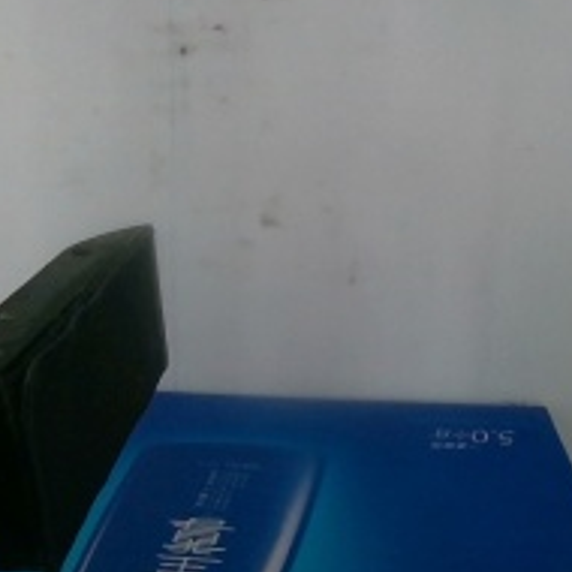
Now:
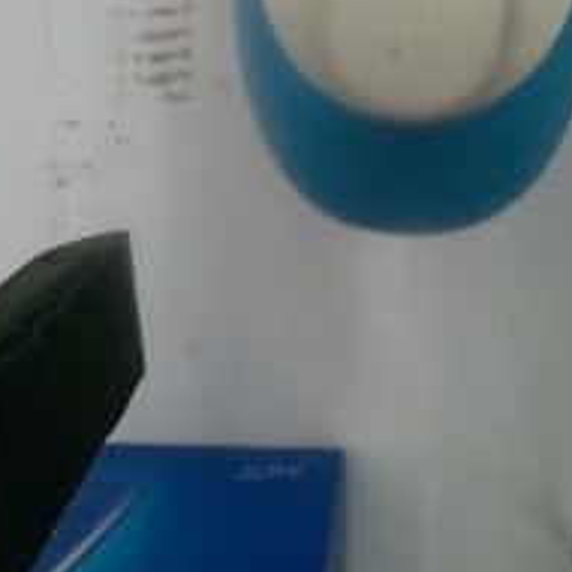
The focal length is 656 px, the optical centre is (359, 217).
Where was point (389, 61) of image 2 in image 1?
moved
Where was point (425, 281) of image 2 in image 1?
out of view
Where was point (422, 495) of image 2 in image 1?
out of view
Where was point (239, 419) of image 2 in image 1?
[413, 368]
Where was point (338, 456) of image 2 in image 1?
[543, 416]
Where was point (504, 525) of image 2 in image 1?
out of view
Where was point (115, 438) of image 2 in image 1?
[250, 388]
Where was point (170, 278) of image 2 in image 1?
[329, 184]
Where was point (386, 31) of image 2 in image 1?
moved
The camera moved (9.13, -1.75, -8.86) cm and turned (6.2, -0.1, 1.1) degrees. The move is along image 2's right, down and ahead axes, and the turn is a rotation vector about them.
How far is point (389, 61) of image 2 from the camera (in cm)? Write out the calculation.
In image 1: it moved, so can't triangulate
Depth: about 6.5 cm
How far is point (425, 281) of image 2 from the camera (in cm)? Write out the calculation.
In image 1: out of view, so can't triangulate
Depth: about 35.0 cm
